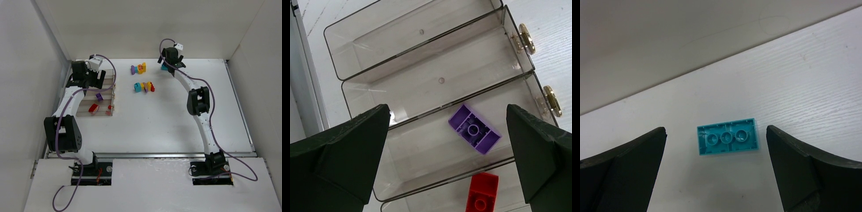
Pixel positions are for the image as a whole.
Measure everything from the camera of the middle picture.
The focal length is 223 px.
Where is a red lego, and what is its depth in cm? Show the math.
Location: (480, 197)
Endpoints: (468, 194), (495, 199)
Span in pixels = sqrt((495 - 468)^2 + (199 - 194)^2) = 27 px
True span: about 3.2 cm
Distance = focal length * true span / span in pixels = 223 * 3.2 / 27 = 26.4 cm
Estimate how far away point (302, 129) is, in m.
0.423
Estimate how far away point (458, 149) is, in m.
0.309
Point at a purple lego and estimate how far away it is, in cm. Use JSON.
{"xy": [475, 129], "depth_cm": 27.2}
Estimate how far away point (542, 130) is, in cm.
9.5
